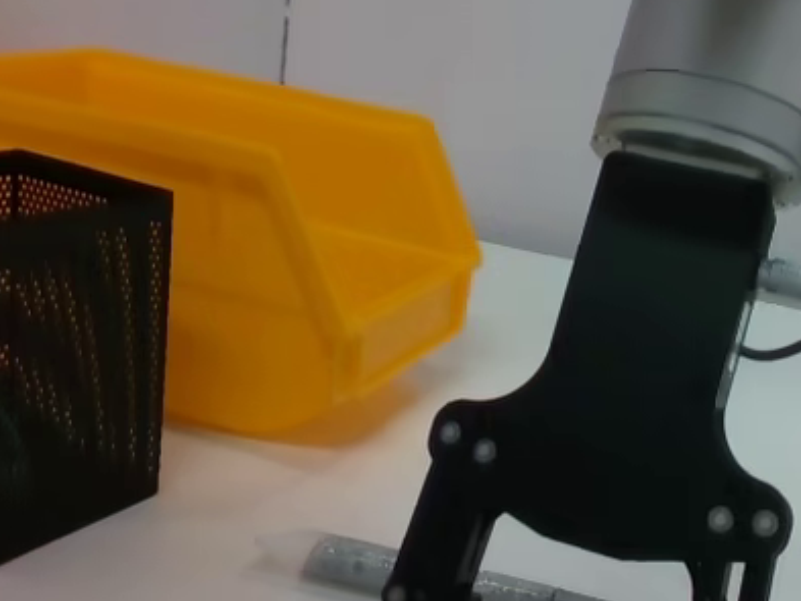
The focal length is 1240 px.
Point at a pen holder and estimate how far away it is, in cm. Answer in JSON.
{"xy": [31, 351], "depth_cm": 37.2}
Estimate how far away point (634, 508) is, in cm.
25.8
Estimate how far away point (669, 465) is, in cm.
25.7
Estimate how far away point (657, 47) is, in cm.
25.3
